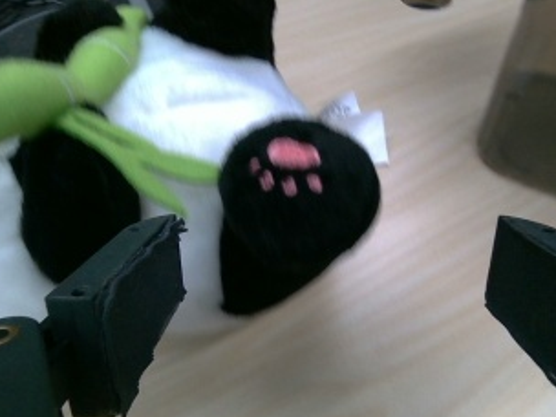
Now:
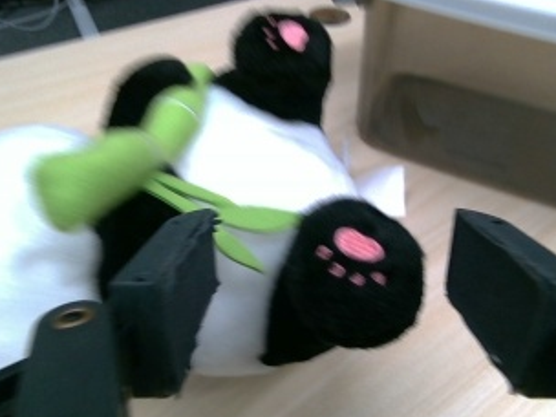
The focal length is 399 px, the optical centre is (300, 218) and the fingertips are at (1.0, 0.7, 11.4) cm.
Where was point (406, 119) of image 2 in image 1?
[542, 135]
